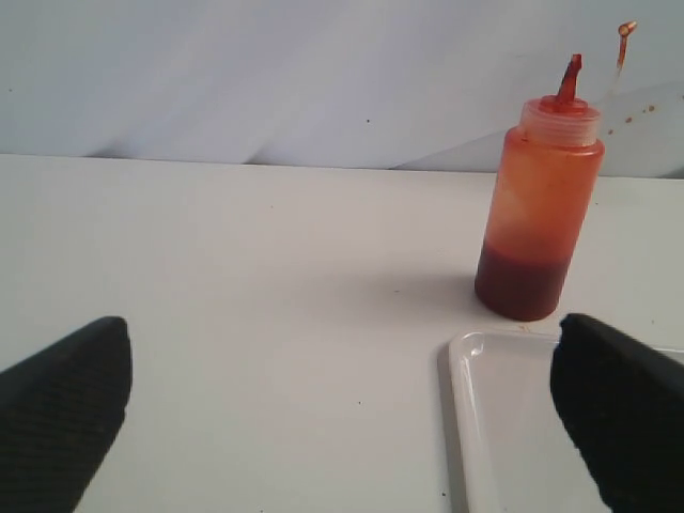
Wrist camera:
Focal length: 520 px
which farther pixel (304, 60) or pixel (497, 485)	pixel (304, 60)
distance between pixel (340, 92) and pixel (497, 485)	494 mm
pixel (543, 151)–pixel (525, 174) distance	22 mm
farther of pixel (466, 277) and pixel (543, 151)	pixel (466, 277)
range to pixel (525, 174)	396 mm
line length pixel (304, 60) to pixel (466, 277)	334 mm
depth to pixel (340, 92)	671 mm
range to pixel (253, 80)	657 mm
